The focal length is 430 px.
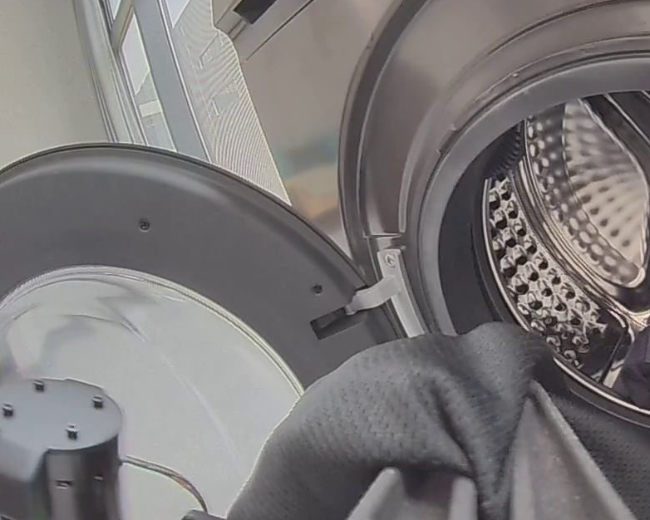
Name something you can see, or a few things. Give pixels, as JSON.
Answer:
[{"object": "cloth", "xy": [411, 410]}]

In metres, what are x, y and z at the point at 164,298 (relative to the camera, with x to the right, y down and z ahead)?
(-0.116, 0.030, 0.327)

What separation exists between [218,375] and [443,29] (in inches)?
10.68

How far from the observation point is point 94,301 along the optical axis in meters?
0.325

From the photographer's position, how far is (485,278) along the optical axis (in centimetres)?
33.9

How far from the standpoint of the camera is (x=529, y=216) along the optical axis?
1.730ft

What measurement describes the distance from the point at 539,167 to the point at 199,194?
41.1 cm

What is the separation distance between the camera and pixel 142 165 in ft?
1.012

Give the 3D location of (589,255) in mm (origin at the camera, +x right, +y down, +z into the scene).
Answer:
(337, 7, 494)

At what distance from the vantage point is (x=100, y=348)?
12.41 inches

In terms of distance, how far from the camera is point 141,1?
234.7 centimetres

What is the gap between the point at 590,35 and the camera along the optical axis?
0.449 ft

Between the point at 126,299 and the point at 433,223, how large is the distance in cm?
22.6

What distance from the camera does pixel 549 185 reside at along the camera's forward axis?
0.496 metres

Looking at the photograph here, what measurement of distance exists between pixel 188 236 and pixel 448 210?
17.8 centimetres

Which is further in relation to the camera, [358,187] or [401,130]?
[358,187]

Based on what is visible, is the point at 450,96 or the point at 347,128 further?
the point at 347,128
